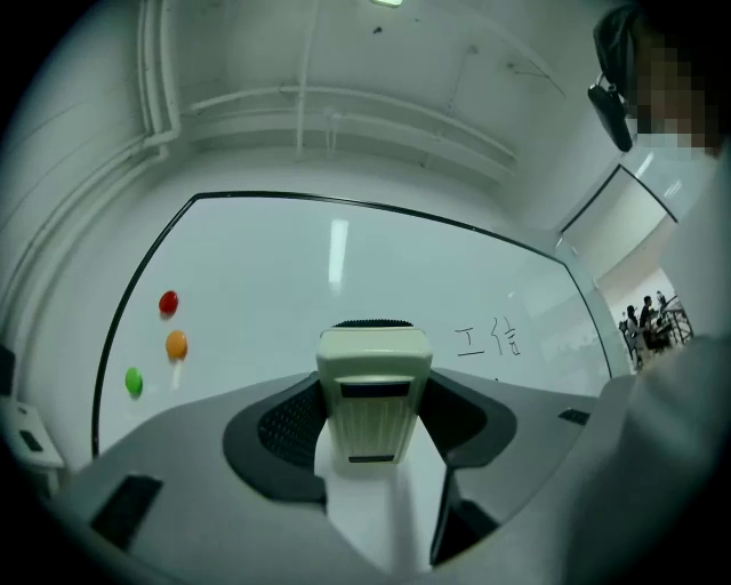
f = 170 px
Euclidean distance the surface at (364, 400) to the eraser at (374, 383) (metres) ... 0.012
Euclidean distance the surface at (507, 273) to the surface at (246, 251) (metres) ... 0.475
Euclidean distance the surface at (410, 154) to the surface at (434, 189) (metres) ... 0.622
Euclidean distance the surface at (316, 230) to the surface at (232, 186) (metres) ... 1.258
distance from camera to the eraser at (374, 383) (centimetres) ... 6.8
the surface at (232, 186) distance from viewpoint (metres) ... 0.914
